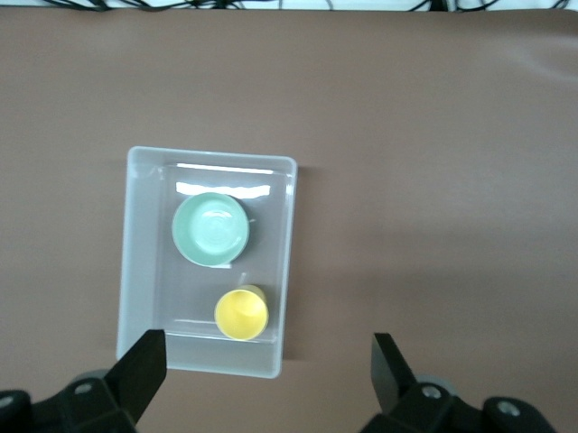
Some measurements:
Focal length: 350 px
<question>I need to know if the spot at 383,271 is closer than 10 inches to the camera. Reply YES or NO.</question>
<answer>NO</answer>
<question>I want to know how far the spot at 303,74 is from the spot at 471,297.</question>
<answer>Close to 18.8 inches.</answer>
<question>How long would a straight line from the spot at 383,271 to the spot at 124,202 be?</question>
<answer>The distance is about 18.3 inches.</answer>
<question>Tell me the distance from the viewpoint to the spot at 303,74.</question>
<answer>Estimated at 23.4 inches.</answer>
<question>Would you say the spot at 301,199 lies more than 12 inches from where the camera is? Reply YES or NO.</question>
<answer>YES</answer>
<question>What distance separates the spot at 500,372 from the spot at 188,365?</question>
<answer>Roughly 20.6 inches.</answer>
